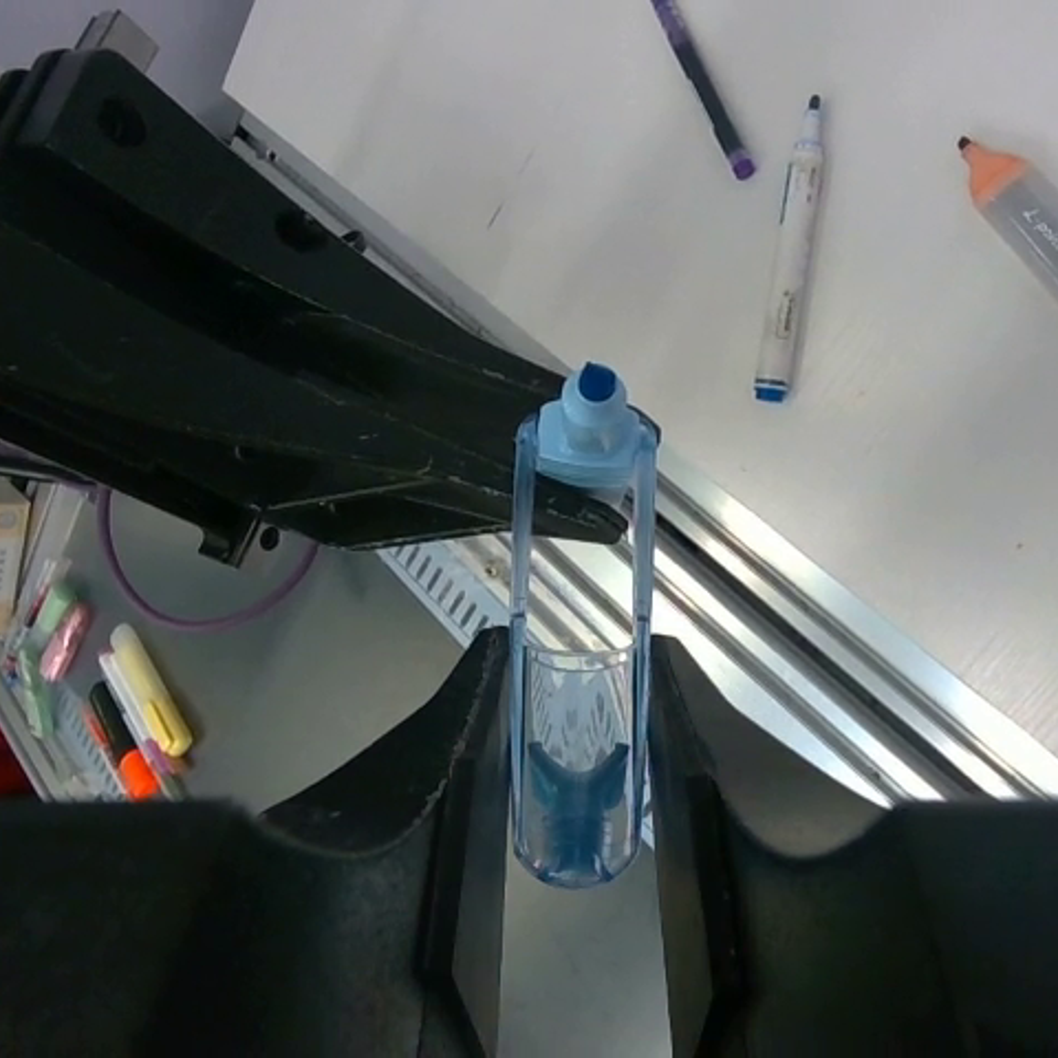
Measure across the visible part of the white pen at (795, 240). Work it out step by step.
Physical size: about 13.8 cm
Endpoints: (769, 402), (818, 98)
Size in the image = sqrt((818 - 769)^2 + (402 - 98)^2) = 308 px
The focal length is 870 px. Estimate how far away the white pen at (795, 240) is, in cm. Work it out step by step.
Depth = focal length * physical size / size in the image = 870 * 13.8 / 308 = 39.0 cm
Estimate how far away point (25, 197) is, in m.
0.145
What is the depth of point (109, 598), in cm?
71.0
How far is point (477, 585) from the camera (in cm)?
50.8
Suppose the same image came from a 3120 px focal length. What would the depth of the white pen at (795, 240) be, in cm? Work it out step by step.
Depth = focal length * physical size / size in the image = 3120 * 13.8 / 308 = 139.8 cm
